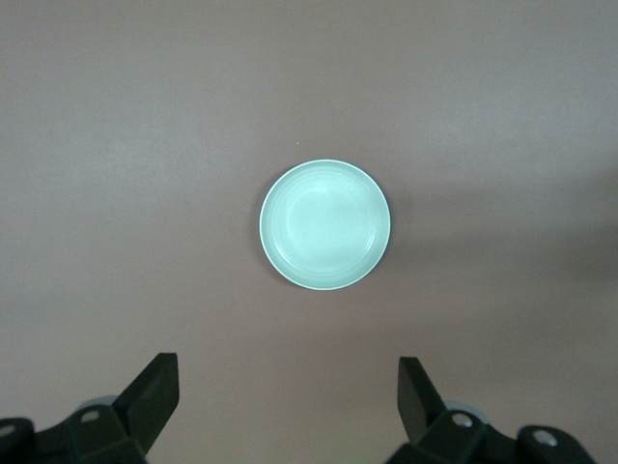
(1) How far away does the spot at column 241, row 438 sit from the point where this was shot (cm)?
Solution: Approximately 58.4 cm.
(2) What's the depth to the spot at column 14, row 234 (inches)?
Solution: Approximately 21.2 in.
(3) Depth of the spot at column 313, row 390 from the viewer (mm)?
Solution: Roughly 574 mm.
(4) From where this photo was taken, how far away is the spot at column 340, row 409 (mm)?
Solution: Looks like 578 mm.
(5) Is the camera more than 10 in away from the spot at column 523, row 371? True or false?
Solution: True.
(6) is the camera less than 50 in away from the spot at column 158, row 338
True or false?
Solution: True.
